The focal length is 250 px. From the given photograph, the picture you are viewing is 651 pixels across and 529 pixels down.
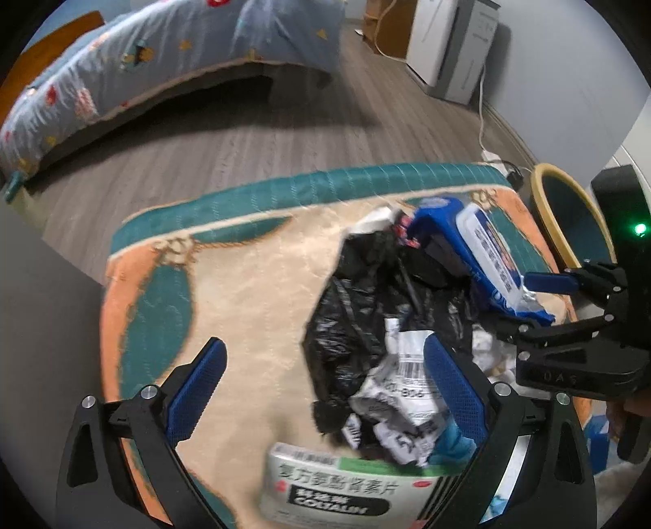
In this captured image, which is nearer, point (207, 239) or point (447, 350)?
point (447, 350)

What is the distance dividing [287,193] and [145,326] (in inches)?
7.09

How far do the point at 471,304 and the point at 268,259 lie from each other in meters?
0.16

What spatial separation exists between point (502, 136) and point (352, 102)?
65.7 cm

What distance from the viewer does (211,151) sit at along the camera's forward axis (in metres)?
0.61

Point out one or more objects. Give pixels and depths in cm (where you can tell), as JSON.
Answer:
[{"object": "white medicine box", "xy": [337, 488]}, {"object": "white appliance", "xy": [452, 44]}, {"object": "crumpled black plastic bag", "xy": [358, 318], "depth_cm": 12.5}, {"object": "bed", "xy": [142, 61]}]

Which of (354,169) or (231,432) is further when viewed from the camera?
(354,169)

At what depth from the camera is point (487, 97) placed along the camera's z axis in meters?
0.77

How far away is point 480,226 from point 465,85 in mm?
1126

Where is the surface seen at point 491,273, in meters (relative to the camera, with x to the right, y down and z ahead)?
(0.125, 0.004, 0.160)

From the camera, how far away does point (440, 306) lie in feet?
0.48

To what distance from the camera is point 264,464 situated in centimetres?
13.9

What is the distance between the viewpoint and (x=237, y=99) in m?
0.76

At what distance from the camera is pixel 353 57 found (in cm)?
106.4

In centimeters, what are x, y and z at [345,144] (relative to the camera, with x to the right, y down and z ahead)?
(5.4, -34.9, 64.1)

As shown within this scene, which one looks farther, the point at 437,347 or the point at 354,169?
the point at 354,169

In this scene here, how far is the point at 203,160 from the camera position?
59.8 cm

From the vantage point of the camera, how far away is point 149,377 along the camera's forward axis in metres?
0.16
